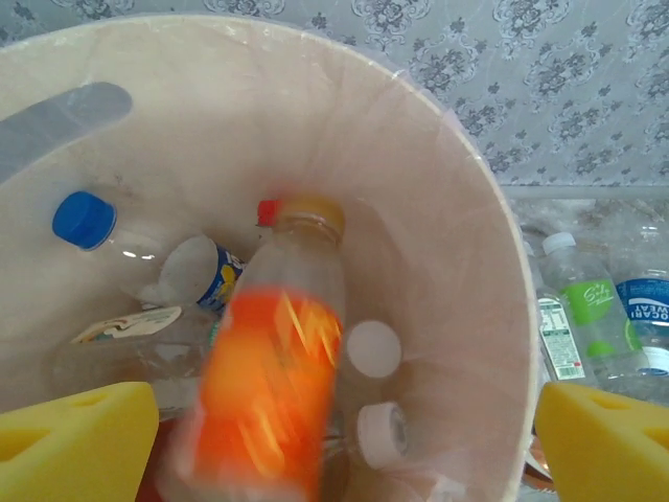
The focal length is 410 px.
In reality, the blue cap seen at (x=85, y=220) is 0.03 metres wide.
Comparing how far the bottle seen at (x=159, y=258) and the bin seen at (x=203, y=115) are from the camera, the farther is the bottle.
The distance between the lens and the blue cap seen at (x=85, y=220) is 0.23 metres.
